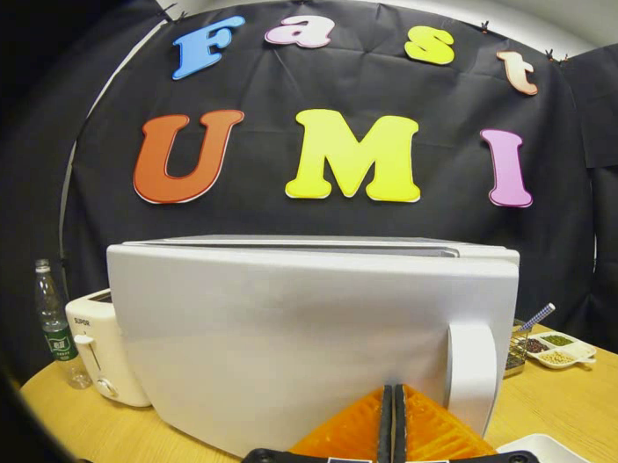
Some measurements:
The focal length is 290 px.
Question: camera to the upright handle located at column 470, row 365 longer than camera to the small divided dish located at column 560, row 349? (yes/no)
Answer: no

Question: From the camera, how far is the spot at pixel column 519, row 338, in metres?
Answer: about 0.323 m

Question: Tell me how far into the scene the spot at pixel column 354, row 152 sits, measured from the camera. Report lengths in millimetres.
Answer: about 692 mm

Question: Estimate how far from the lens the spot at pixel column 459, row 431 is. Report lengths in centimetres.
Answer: about 6.9 cm

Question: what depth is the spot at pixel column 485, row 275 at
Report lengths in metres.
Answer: about 0.111 m

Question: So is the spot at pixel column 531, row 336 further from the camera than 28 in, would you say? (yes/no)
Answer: no

